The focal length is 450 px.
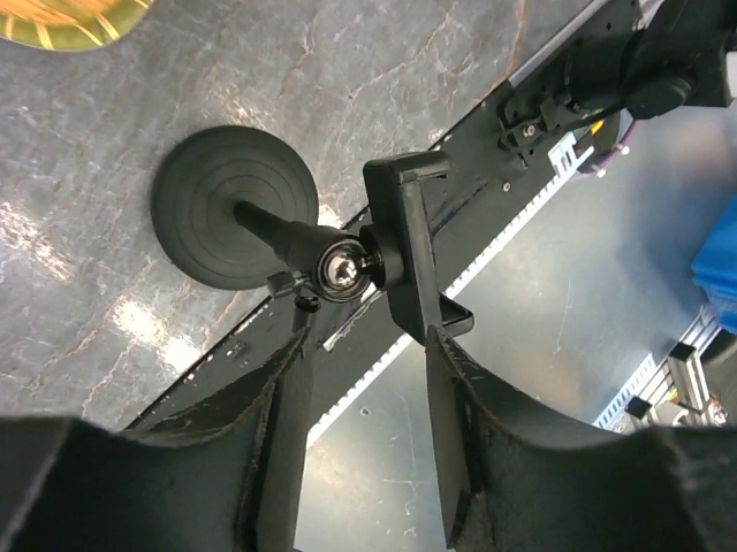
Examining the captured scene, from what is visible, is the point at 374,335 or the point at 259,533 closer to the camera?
the point at 259,533

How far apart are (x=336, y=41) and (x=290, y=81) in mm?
45

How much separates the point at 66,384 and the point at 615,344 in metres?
0.60

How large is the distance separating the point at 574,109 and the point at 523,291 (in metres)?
0.18

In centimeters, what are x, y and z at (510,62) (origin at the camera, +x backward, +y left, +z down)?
(-39.6, -12.0, -19.0)

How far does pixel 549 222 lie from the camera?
0.47 meters

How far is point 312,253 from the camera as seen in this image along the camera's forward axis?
0.17 meters

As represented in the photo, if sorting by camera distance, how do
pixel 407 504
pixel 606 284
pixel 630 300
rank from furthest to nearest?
pixel 630 300, pixel 606 284, pixel 407 504

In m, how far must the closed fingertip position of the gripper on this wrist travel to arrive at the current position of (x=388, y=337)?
0.26

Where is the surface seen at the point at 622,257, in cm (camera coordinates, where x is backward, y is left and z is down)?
(-55.1, -30.4, -2.5)

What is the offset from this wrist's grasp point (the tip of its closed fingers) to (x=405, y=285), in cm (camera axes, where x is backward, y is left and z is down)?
(-2.7, -1.4, -1.5)

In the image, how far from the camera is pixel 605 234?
523 mm

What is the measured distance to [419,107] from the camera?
1.196 feet

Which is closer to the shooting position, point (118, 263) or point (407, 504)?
point (118, 263)

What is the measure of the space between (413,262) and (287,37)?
0.22 meters

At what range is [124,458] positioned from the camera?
0.130ft

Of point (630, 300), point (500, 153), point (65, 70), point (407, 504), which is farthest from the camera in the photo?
point (630, 300)

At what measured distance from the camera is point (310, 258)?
172mm

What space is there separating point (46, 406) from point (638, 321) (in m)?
0.65

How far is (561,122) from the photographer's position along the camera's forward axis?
1.400 feet

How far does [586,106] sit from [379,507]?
1.435 feet

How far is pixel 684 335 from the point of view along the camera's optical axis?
2.243ft

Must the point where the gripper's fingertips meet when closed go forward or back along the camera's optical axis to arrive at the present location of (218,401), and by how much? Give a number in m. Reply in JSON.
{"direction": "back", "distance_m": 0.064}

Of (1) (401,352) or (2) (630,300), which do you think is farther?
(2) (630,300)

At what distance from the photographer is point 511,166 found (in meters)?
0.42

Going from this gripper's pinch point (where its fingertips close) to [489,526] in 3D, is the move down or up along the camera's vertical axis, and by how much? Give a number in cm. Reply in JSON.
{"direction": "down", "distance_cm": 1.9}

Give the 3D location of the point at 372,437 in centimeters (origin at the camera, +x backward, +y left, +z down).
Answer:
(-43.0, 0.2, 15.3)
